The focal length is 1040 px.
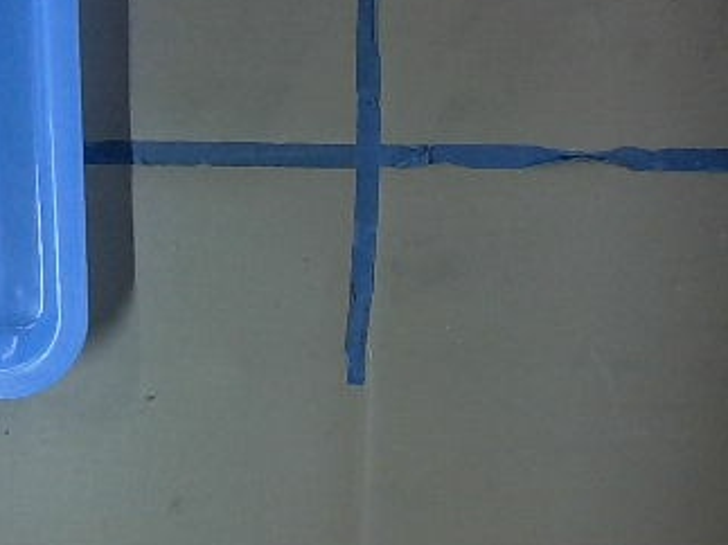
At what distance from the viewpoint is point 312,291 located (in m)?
0.46

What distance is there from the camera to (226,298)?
0.46 m

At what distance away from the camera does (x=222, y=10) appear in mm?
429

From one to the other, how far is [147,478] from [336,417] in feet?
0.30

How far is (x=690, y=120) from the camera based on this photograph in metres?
0.45

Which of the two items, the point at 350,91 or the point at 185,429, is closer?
the point at 350,91

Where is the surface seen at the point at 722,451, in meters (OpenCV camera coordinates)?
(0.164, 0.082, 0.483)

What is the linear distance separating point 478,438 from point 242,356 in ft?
0.37

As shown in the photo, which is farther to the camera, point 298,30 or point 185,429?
point 185,429

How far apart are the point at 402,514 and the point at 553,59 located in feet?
0.70

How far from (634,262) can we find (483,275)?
0.07 meters

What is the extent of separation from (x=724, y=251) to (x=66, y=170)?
0.922ft

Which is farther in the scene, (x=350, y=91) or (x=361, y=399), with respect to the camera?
(x=361, y=399)

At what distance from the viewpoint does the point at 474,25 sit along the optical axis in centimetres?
43.5

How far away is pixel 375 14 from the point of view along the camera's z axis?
1.417 ft

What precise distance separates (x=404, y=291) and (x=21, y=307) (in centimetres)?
16.8

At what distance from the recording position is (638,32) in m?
0.44

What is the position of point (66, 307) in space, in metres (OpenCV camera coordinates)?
(-0.122, 0.014, 0.420)

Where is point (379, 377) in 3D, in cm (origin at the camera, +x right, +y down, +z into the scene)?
(0.7, 4.7, 46.6)

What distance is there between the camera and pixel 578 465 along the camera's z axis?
0.48m

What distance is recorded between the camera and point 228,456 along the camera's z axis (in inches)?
18.55
